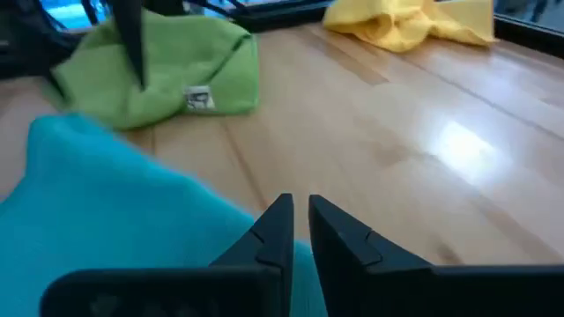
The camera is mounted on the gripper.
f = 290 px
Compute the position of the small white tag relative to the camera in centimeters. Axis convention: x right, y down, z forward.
(-7.0, -5.2, 24.3)
